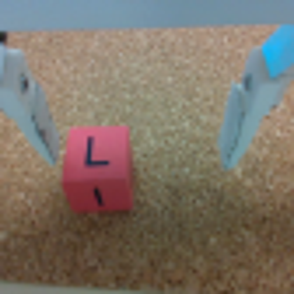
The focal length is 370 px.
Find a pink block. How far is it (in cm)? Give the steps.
Pixel: (96, 162)
Endpoints: (98, 127), (98, 208)
Size in pixels = 208 - 127 = 81 px
Actual size ≈ 4.4 cm
Depth = focal length × actual size / size in pixels = 370 × 4.4 / 81 = 20.1 cm
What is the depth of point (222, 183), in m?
0.22
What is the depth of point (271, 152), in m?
0.23
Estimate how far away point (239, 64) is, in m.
0.28
